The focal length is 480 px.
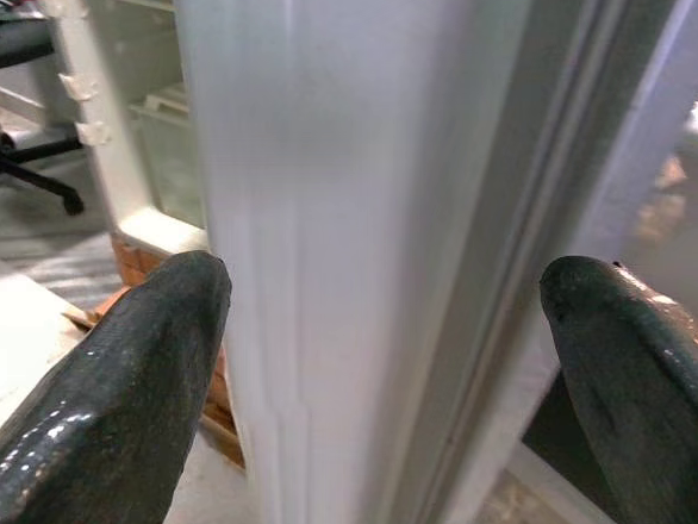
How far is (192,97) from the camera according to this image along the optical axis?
0.133 meters

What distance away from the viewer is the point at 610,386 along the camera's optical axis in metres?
0.075

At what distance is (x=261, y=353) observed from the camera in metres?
0.203

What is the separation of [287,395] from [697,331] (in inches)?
7.13

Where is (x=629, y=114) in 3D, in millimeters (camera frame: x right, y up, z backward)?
(63, 33, -106)

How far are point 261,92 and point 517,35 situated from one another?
0.068 metres

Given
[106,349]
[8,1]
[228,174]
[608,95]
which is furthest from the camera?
[8,1]

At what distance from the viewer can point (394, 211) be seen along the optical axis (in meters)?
0.153

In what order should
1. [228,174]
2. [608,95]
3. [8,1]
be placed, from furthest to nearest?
[8,1] > [228,174] > [608,95]

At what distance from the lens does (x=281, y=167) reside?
14.5 centimetres

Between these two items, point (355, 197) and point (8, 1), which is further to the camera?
point (8, 1)

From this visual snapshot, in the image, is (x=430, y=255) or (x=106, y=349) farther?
(x=430, y=255)

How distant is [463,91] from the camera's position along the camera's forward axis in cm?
12.8

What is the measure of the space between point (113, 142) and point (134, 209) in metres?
0.145

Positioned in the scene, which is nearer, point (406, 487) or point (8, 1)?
point (406, 487)

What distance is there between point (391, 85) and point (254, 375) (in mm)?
141

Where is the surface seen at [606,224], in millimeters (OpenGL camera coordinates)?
(67, 10, -122)

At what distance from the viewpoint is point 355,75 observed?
125mm

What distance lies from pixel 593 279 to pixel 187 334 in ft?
0.230

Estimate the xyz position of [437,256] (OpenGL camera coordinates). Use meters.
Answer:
(0.031, 0.002, -0.165)

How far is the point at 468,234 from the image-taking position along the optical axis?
15.6 cm

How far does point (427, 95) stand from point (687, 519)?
0.105 m

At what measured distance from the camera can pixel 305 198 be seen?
15.2 centimetres
